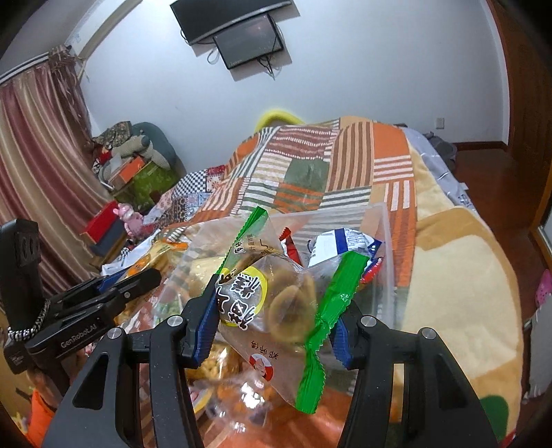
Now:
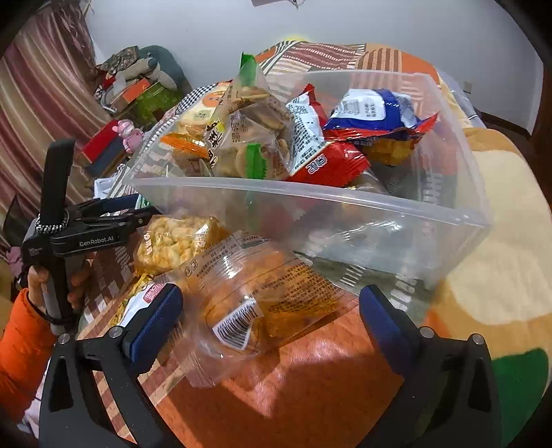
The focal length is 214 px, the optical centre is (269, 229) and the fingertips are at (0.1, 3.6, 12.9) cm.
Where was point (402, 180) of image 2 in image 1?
[363, 300]
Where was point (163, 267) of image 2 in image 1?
[198, 377]
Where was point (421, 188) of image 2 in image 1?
[375, 305]
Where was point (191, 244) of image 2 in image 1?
[217, 364]
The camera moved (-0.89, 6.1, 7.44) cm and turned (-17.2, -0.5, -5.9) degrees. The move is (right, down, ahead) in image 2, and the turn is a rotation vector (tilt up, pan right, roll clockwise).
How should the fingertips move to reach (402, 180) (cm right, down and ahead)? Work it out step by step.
In image 1: (363, 300)
Lens distortion: too large to triangulate
Depth ≈ 14.1 cm
Right of the camera ≈ 10.4 cm
Down from the camera ≈ -3.8 cm
Offset = (right, down, depth) - fingertips = (10.4, -3.8, 14.1) - (0.1, 3.6, 12.9) = (10.3, -7.4, 1.2) cm
If I closed now, would that point be between the fingertips? no
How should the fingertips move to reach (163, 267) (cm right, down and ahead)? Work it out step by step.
In image 1: (198, 377)
Lens distortion: too large to triangulate
Depth ≈ 13.9 cm
Right of the camera ≈ -7.7 cm
Down from the camera ≈ 2.8 cm
Offset = (right, down, depth) - fingertips = (-7.7, 2.8, 13.9) - (0.1, 3.6, 12.9) = (-7.8, -0.8, 1.0) cm
If I closed now, would that point be between the fingertips? no
